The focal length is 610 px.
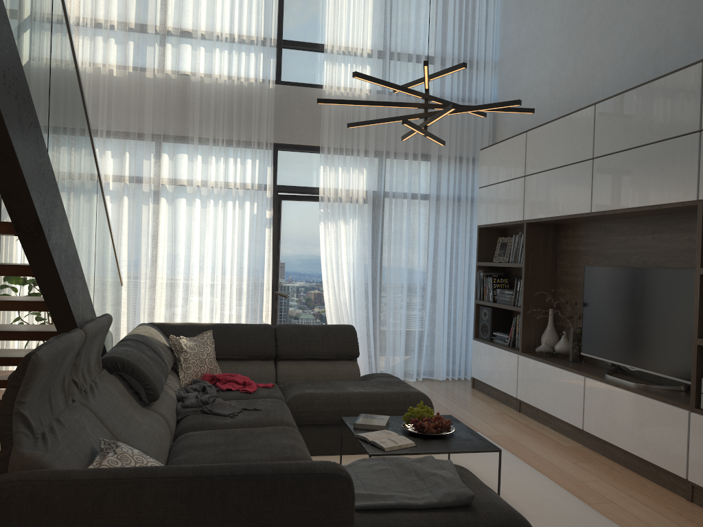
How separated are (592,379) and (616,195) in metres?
1.30

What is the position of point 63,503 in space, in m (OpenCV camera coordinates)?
(-0.80, 0.66, 1.68)

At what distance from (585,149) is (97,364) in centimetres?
358

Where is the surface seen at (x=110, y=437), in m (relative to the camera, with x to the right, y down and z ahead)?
(-0.94, 0.68, 2.37)

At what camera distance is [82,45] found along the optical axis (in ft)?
19.0

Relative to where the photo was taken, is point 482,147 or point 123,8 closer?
point 123,8

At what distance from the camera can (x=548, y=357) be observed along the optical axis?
202 inches

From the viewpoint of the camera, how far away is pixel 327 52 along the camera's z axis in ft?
20.7

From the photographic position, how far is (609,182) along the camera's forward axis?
419 cm

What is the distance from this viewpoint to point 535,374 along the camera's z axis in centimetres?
506

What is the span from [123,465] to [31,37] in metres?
1.57

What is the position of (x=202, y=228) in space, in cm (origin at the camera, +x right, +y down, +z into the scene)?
(-148, -34, 605)

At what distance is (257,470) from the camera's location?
182 cm

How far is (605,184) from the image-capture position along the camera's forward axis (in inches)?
166

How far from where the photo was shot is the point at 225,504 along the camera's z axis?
1772mm

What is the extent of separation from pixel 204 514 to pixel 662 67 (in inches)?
162

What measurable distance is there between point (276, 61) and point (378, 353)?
3.27 meters

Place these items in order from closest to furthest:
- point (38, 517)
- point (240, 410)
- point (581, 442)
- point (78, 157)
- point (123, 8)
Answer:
point (38, 517) → point (78, 157) → point (240, 410) → point (581, 442) → point (123, 8)

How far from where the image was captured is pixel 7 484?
1665mm

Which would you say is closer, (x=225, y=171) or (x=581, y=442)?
(x=581, y=442)

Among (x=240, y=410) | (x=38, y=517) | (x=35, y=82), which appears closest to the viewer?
(x=38, y=517)

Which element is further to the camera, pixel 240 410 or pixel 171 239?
pixel 171 239

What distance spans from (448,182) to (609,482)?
12.3 feet
